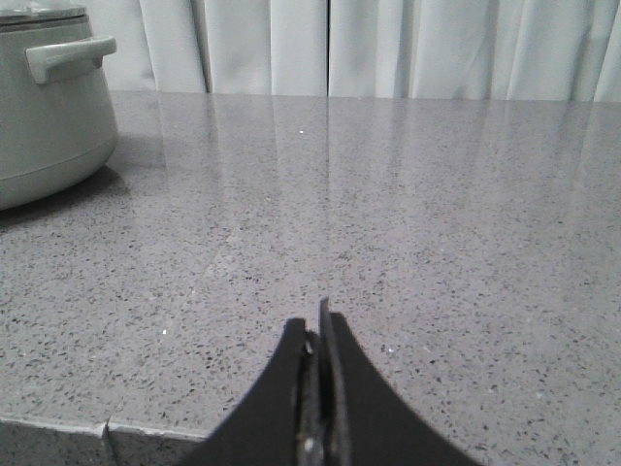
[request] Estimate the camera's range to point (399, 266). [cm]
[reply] That's 30.3cm.
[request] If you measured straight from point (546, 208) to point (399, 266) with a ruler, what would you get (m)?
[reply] Estimated: 0.155m.
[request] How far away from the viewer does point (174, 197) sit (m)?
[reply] The depth is 0.406m.
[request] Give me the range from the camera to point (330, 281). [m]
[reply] About 0.289m from the camera.
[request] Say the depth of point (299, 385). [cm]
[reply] I'd estimate 8.3cm.
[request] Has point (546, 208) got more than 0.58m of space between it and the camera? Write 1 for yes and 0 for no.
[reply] 0
